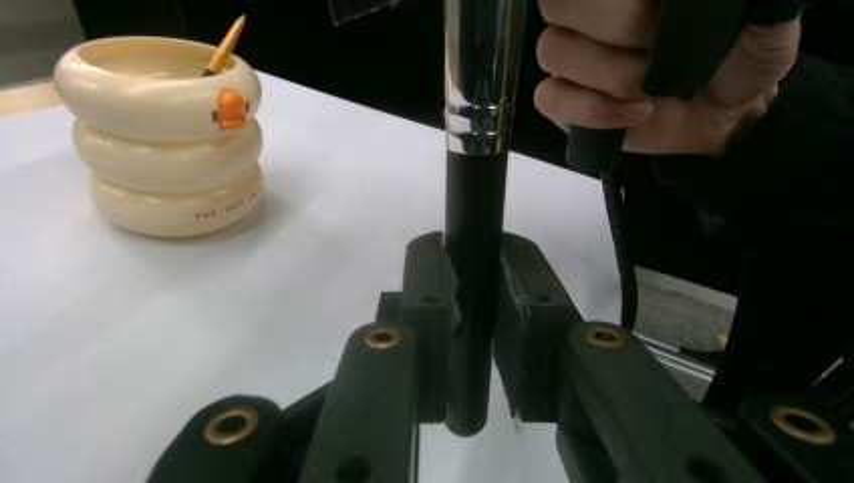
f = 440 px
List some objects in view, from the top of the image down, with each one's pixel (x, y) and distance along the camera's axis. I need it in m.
- orange pencil: [218, 59]; 0.267 m
- cream ribbed cup: [170, 149]; 0.238 m

